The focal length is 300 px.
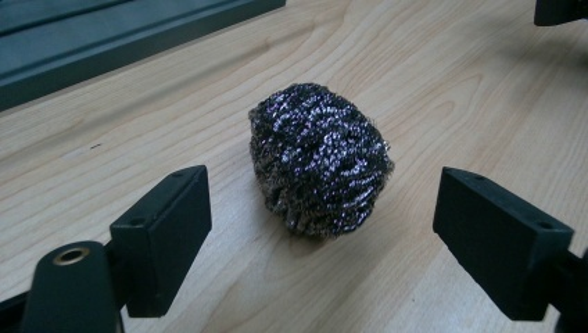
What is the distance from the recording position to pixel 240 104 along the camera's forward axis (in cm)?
18.0

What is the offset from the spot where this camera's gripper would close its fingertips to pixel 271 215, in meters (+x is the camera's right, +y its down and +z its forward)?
(-0.020, 0.015, 0.025)

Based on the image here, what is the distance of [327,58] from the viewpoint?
0.22 m

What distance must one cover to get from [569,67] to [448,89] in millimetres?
130

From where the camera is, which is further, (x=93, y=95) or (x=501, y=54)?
(x=501, y=54)

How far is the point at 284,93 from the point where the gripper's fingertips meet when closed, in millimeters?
38

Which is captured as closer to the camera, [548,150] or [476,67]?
[548,150]

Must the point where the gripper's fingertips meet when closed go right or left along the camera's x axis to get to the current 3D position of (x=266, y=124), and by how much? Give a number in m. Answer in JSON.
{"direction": "left", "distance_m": 0.020}

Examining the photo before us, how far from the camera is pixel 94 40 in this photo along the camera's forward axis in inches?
6.95

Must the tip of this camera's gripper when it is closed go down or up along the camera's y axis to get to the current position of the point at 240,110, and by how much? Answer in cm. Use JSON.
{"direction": "up", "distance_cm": 4.1}

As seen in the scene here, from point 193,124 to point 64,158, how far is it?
6.3 cm

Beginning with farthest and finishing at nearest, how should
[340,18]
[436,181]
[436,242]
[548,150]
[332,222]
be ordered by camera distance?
[340,18] → [548,150] → [436,181] → [436,242] → [332,222]

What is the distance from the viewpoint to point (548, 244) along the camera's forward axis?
61 millimetres

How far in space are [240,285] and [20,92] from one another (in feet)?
0.51

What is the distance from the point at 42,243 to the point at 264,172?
94 millimetres

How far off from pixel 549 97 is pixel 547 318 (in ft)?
0.59

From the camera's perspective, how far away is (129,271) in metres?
0.07

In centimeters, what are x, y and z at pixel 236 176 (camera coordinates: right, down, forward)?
(-2.9, 0.5, 14.9)

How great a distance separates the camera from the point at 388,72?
21.7 centimetres

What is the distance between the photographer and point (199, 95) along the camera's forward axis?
0.18 m

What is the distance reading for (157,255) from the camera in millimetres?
66

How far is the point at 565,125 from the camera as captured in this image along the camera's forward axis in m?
0.20

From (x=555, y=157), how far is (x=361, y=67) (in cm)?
13.4

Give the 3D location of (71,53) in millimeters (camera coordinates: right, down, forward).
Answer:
(-126, -64, 169)

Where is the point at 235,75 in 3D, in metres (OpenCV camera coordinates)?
(-0.038, -0.059, 0.196)

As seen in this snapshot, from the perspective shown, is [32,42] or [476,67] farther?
[476,67]

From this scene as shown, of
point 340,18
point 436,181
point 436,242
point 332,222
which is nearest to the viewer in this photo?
point 332,222
